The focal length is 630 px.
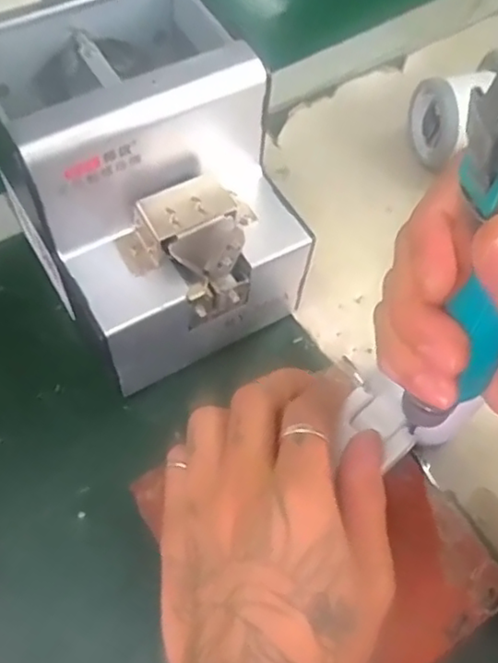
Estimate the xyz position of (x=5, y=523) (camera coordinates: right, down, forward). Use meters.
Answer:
(-0.130, 0.103, 0.329)

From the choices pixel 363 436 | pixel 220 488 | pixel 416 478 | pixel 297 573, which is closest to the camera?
pixel 297 573

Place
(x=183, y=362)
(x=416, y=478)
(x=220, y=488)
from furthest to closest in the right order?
(x=183, y=362)
(x=416, y=478)
(x=220, y=488)

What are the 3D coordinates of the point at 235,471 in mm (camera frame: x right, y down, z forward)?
(-6, 58, 258)

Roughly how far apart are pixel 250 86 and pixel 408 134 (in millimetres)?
217

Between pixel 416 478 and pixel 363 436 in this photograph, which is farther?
pixel 416 478

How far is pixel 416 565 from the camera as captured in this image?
0.970ft

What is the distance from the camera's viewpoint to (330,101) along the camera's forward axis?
0.497 meters

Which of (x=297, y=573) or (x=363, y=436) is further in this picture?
(x=363, y=436)

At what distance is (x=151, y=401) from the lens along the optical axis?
371 mm

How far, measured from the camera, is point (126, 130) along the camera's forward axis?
11.35 inches

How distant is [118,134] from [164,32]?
10.4 centimetres

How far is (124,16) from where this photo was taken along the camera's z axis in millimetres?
340

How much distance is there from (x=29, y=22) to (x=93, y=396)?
196mm

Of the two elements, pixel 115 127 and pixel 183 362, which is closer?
pixel 115 127

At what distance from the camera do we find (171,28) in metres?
0.355

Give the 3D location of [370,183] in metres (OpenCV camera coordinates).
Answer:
(0.089, -0.108, 0.469)

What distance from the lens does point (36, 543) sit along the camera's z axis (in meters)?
0.327

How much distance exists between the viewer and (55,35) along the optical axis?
0.329 m

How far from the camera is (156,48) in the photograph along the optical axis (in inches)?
14.28

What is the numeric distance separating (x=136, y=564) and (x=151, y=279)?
0.151m

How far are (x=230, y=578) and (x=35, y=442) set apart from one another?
0.550 feet

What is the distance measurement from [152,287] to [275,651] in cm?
17.9
